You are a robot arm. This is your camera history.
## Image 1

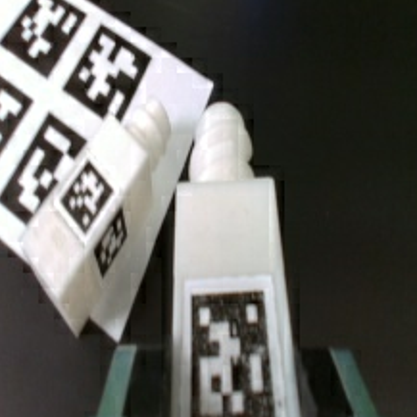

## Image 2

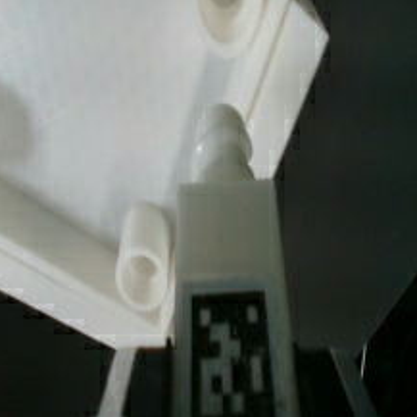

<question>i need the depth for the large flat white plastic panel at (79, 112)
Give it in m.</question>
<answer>0.187 m</answer>
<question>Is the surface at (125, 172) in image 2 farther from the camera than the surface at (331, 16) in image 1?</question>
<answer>nope</answer>
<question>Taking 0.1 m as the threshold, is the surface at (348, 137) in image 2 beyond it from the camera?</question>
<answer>yep</answer>
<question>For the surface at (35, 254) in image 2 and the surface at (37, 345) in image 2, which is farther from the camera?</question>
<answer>the surface at (37, 345) in image 2</answer>
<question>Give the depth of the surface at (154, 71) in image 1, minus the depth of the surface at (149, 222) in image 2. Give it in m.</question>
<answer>0.037 m</answer>
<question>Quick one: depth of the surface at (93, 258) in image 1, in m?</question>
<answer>0.159 m</answer>
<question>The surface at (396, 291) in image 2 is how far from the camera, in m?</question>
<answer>0.247 m</answer>
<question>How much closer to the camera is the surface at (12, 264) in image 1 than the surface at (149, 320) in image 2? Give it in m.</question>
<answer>0.035 m</answer>
